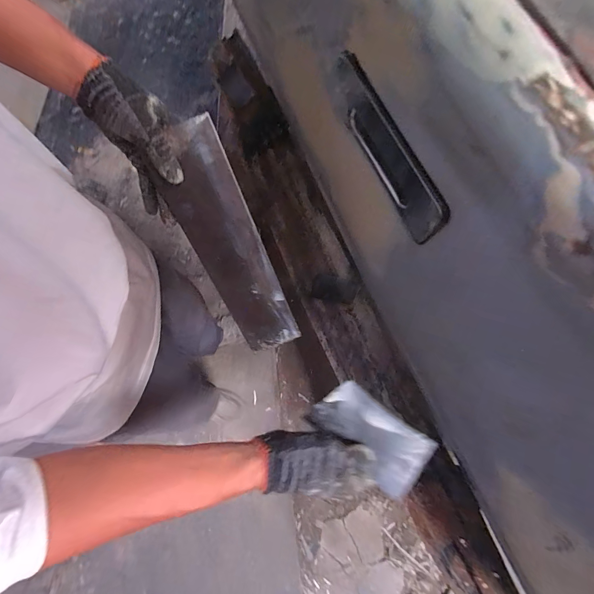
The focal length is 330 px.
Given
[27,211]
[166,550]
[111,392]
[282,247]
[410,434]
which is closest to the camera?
[27,211]

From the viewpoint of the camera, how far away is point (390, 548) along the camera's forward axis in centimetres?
107.2

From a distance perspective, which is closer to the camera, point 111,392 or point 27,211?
point 27,211

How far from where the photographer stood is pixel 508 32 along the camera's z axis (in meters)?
0.194

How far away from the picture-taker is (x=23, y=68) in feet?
1.016

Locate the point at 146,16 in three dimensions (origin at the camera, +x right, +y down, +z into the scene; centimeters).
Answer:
(-67.4, -125.8, 147.3)

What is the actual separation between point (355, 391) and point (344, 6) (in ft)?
1.324

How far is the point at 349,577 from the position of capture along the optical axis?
1.047 m

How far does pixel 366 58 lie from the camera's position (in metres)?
0.325

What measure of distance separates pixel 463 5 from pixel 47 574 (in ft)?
5.720

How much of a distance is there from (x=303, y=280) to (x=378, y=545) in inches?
35.88

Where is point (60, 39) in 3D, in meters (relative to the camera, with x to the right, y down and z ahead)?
(-0.219, -0.238, 0.304)

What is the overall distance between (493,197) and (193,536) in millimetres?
1407

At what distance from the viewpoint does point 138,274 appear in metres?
0.477

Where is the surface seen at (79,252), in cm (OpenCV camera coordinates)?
(-21.8, -4.5, 32.9)

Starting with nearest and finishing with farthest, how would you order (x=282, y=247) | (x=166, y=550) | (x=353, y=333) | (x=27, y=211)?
(x=27, y=211), (x=353, y=333), (x=282, y=247), (x=166, y=550)

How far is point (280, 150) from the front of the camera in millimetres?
903

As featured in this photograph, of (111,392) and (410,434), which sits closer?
(410,434)

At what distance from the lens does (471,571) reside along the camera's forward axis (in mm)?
566

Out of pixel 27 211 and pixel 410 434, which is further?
pixel 410 434

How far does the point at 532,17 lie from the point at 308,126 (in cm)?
46.3

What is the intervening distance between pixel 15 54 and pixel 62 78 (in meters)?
0.037

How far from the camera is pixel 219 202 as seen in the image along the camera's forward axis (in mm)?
416
